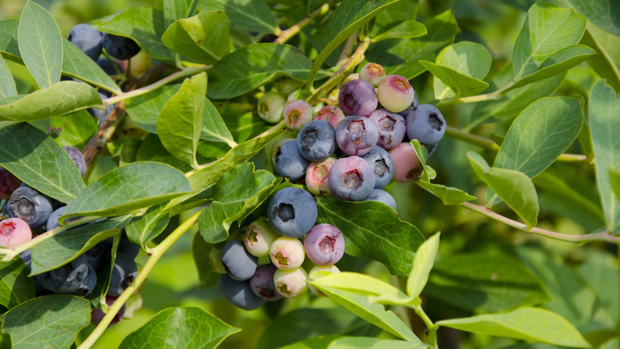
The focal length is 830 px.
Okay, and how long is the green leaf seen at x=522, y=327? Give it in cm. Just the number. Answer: 4.6
